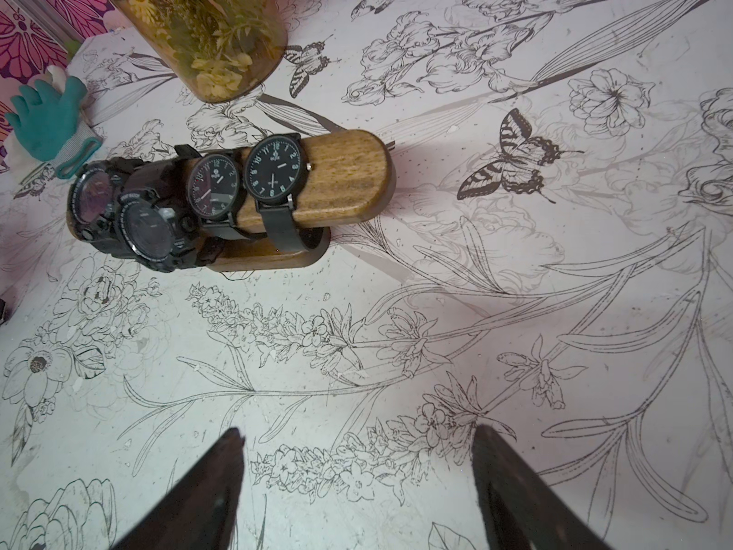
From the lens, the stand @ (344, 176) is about 17.7 cm away.
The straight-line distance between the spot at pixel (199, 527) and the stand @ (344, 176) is 15.3 cm.
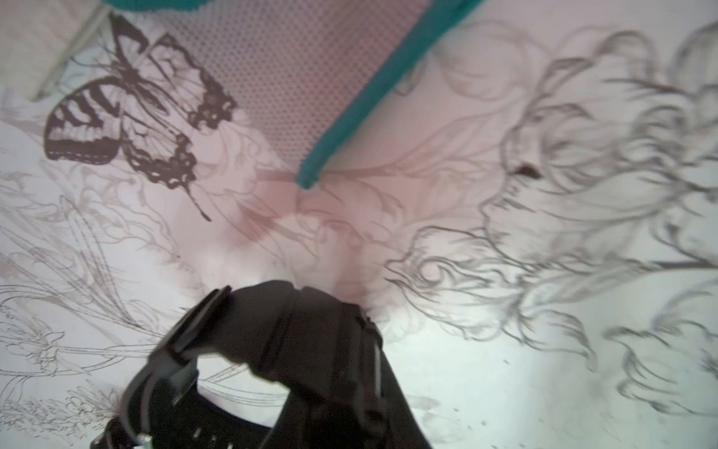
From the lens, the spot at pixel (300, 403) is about 6.5 cm away.
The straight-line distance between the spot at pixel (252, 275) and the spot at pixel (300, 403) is 5.3 cm.
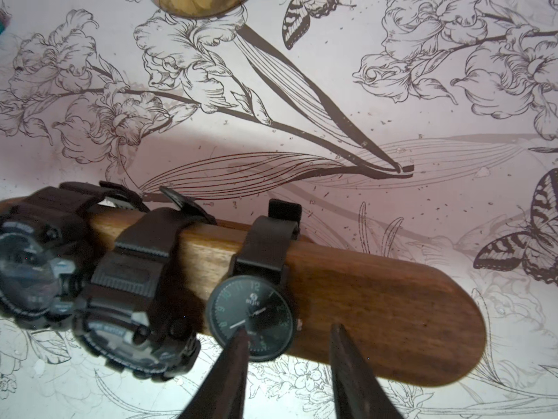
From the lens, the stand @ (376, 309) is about 10.0 cm away.
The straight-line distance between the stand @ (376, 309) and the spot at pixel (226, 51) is 22.5 cm.
